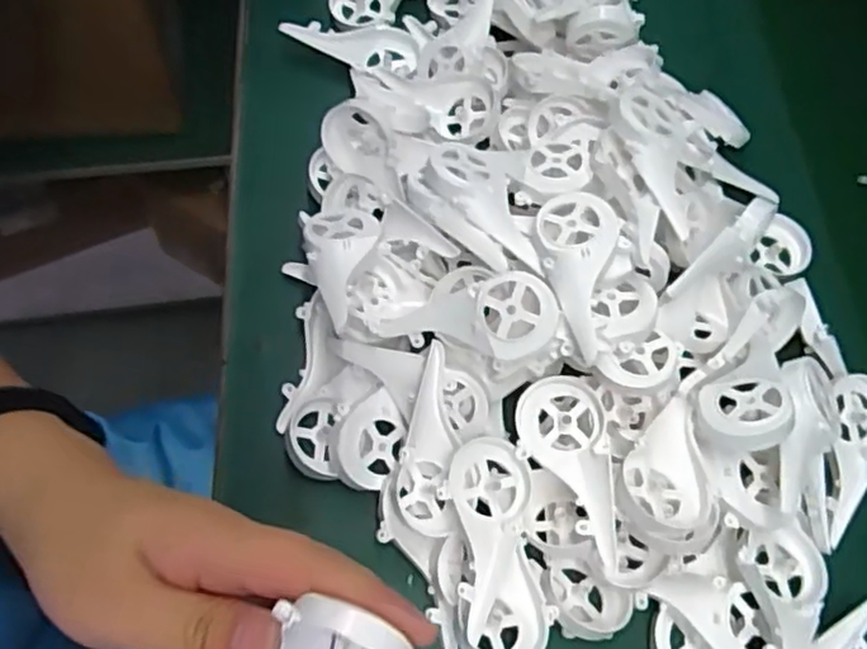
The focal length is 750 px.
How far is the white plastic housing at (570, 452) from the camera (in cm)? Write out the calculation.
Endpoints: (575, 377), (608, 570)
True size ≈ 9.9 cm
Apparent size = √((608 - 575)² + (570 - 377)²) = 196 px
Distance from the camera = focal length · true size / apparent size = 750 · 9.9 / 196 = 37.9 cm
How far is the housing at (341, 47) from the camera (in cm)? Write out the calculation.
Endpoints: (278, 29), (418, 46)
True size ≈ 9.8 cm
Apparent size = √((418 - 278)² + (46 - 29)²) = 141 px
Distance from the camera = focal length · true size / apparent size = 750 · 9.8 / 141 = 52.1 cm
